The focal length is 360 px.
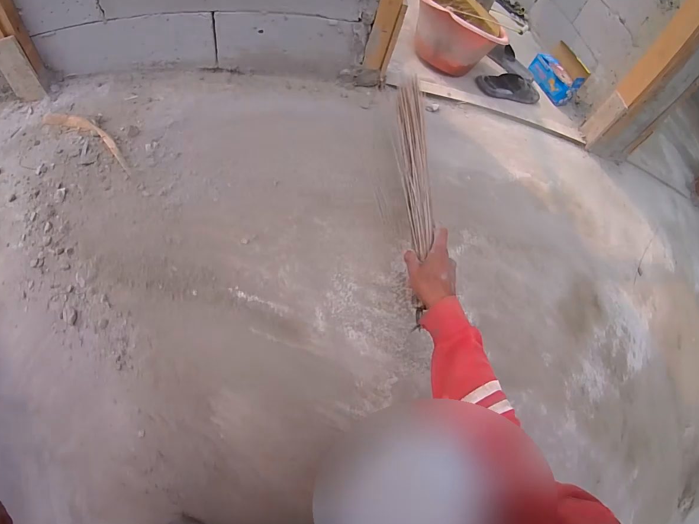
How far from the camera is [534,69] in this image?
1.074m

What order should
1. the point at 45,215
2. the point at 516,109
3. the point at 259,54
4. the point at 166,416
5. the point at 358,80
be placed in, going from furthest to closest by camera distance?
the point at 516,109 > the point at 358,80 > the point at 259,54 > the point at 45,215 > the point at 166,416

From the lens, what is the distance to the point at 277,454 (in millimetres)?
551

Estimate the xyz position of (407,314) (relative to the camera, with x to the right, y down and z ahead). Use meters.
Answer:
(0.113, 0.101, 0.691)

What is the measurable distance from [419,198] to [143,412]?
61.8 cm

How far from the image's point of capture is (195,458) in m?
0.515

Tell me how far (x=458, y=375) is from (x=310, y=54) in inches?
30.09

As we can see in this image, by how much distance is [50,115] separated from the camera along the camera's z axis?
666 mm

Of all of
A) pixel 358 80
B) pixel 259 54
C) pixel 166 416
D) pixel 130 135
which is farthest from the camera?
pixel 358 80

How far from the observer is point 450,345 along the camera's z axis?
473mm

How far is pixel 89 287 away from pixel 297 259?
413mm

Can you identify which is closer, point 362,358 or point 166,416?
point 166,416

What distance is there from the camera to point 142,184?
653mm

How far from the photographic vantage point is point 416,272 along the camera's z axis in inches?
21.81

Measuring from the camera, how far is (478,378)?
1.506 feet

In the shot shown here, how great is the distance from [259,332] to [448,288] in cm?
32.9

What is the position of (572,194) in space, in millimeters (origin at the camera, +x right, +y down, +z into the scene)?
(681, -198, 934)

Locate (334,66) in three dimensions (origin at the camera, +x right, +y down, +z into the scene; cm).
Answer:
(-2.2, -49.1, 82.2)

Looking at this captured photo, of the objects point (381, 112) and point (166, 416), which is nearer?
point (166, 416)

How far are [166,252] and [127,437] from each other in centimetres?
35.7

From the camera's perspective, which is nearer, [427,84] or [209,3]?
[209,3]

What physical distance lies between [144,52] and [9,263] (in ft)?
2.014

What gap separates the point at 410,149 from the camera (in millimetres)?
668
